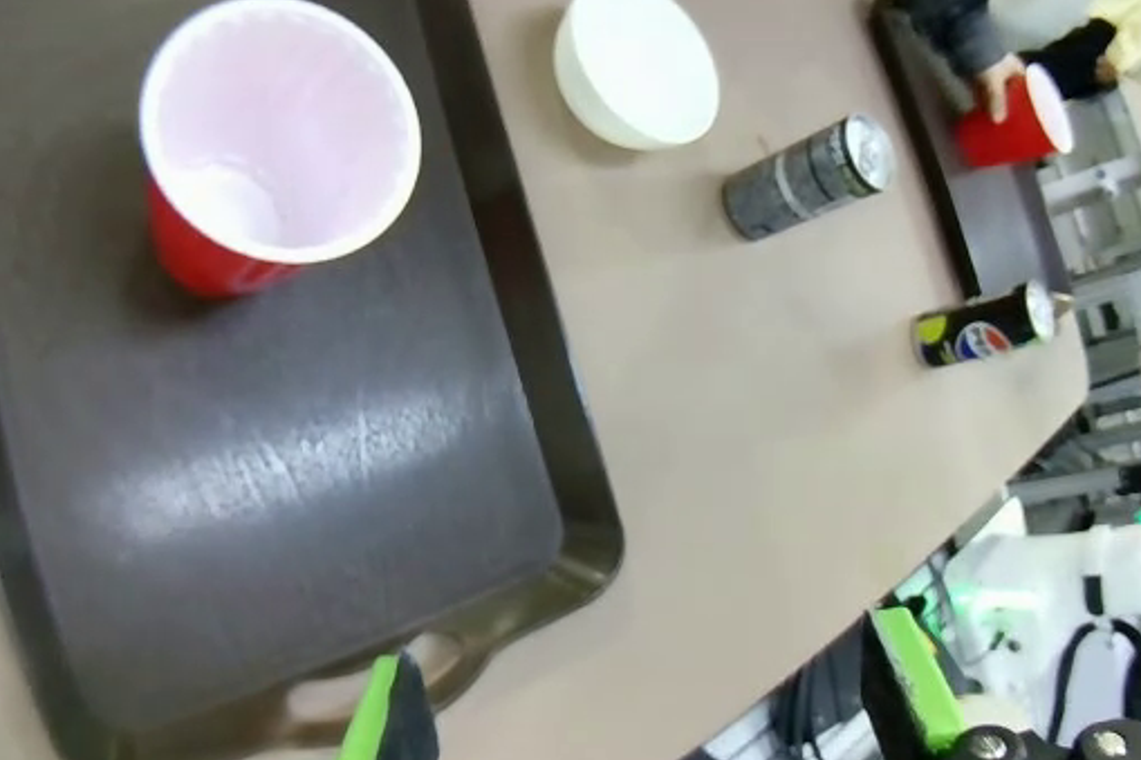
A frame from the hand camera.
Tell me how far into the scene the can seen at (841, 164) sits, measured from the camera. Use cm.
~49.2 centimeters
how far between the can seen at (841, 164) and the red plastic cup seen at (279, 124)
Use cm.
~34.2 centimeters
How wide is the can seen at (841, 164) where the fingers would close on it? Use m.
~0.047 meters
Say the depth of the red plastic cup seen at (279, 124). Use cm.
~31.0 centimeters
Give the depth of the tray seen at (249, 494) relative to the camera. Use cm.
~33.5 centimeters
